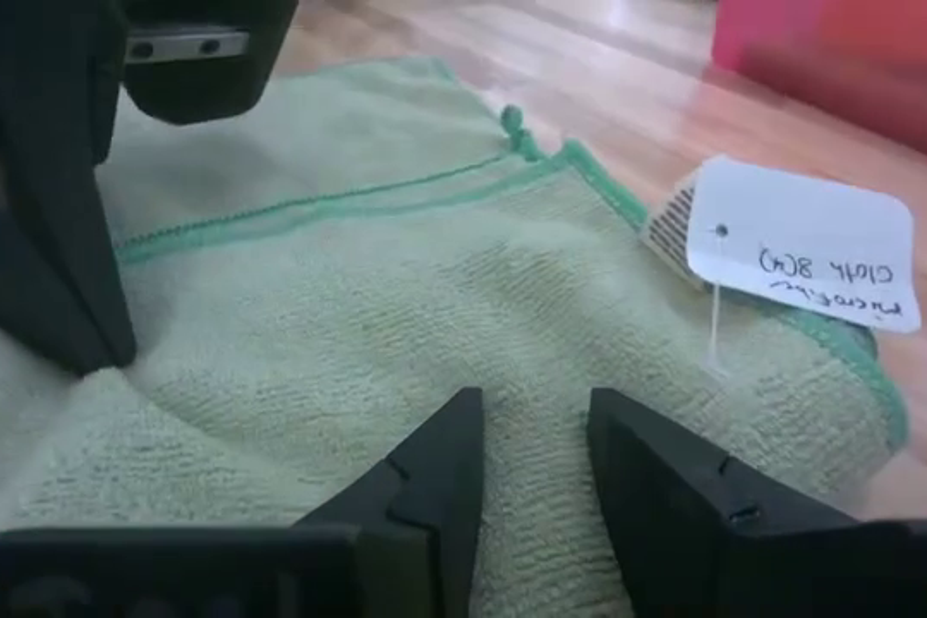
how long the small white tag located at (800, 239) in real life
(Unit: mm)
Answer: 50
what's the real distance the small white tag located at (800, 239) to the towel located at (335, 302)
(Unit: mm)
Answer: 112
